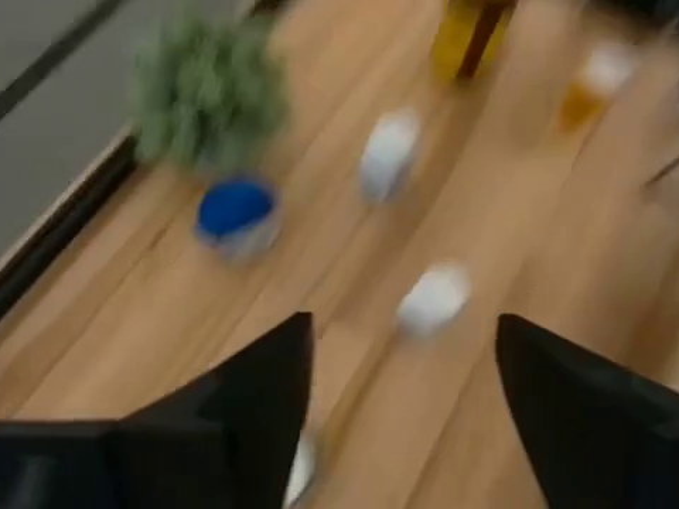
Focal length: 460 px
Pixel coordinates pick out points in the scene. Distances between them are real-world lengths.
Euclidean the point at [386, 65]–the point at [7, 82] - 154.3 centimetres
the point at [150, 154] depth estimate - 39.7 centimetres
nearer to lens (the point at [109, 101] / the point at [214, 258]) - The point at [214, 258]
measured depth of the point at [480, 342] - 42.7 centimetres
closest between the point at [386, 65] and the point at [7, 82] - The point at [386, 65]
the point at [232, 344] distance from lens - 42.4 centimetres
